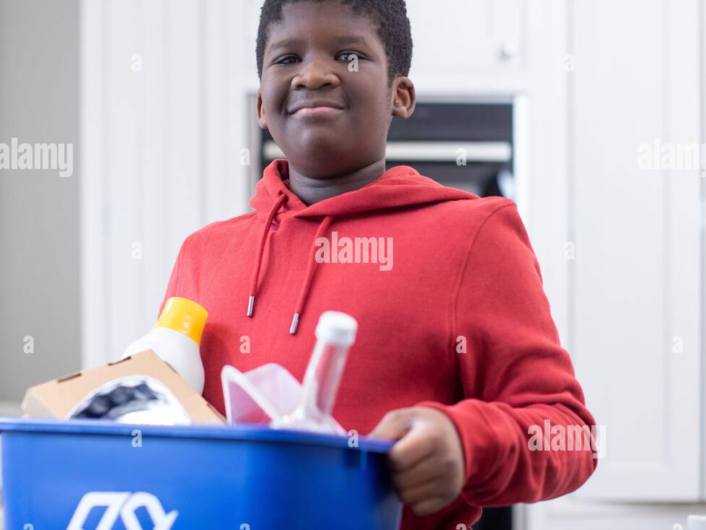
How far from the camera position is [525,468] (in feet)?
2.30

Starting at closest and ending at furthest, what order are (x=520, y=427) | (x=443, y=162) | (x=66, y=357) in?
1. (x=520, y=427)
2. (x=443, y=162)
3. (x=66, y=357)

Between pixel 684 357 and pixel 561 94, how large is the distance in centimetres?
68

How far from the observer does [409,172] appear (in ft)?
3.12

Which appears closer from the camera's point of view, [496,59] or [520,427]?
[520,427]

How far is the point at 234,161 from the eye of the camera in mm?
2087

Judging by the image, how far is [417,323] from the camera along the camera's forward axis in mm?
789

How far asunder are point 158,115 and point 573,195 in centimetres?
100

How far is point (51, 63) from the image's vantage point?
101 inches

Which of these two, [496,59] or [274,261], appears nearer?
[274,261]

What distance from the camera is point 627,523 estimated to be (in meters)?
2.03

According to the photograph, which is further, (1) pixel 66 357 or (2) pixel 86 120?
(1) pixel 66 357

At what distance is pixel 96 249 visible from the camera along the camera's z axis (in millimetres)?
2082

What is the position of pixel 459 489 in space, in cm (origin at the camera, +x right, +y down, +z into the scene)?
(8, 16, 64)

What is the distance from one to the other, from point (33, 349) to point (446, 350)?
2044mm

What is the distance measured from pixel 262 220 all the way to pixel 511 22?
4.44ft

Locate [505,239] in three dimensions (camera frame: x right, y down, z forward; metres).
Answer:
(0.14, -0.02, 0.84)

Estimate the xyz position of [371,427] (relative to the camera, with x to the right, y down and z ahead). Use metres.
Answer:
(0.02, 0.14, 0.78)

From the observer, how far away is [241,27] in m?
2.09

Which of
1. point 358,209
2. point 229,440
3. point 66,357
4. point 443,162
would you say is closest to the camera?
point 229,440

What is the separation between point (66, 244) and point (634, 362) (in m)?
1.61

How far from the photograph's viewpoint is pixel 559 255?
2073 mm

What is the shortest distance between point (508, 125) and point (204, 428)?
1672 mm
